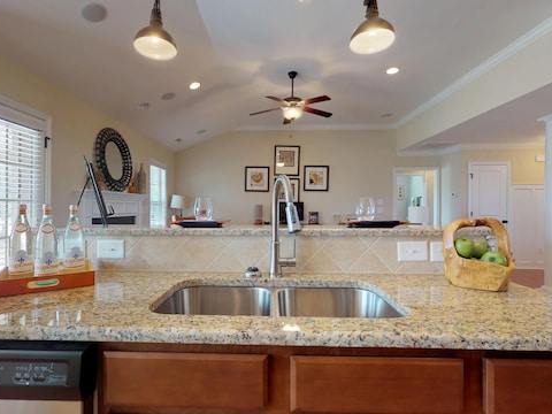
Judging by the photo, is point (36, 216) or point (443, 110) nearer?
point (36, 216)

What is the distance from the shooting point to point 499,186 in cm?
561

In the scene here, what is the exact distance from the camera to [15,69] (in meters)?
2.43

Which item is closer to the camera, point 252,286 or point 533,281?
point 252,286

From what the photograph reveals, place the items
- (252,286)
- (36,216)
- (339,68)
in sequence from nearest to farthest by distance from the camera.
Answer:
(252,286), (36,216), (339,68)

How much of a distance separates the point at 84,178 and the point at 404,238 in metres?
3.37

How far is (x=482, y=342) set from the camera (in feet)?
2.20

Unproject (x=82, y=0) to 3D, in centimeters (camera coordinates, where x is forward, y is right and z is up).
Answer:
(208, -135, 143)

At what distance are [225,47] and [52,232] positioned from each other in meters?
2.78

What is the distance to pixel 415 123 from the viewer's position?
526 centimetres

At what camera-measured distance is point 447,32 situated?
2871 mm

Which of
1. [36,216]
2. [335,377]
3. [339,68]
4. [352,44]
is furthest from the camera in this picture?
[339,68]

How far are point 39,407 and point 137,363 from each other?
0.22 metres

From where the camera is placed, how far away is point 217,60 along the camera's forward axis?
345cm

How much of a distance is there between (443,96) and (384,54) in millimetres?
1481

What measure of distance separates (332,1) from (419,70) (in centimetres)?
161

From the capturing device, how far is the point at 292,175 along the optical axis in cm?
614

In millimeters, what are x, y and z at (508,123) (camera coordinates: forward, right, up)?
(4051, 2893, 1043)

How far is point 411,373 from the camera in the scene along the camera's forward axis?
2.24 feet

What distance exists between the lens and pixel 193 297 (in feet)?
3.84

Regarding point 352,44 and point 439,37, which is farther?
point 439,37

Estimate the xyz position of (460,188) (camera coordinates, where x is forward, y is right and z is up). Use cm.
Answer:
(559, 319, 33)

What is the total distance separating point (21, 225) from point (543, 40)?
378cm
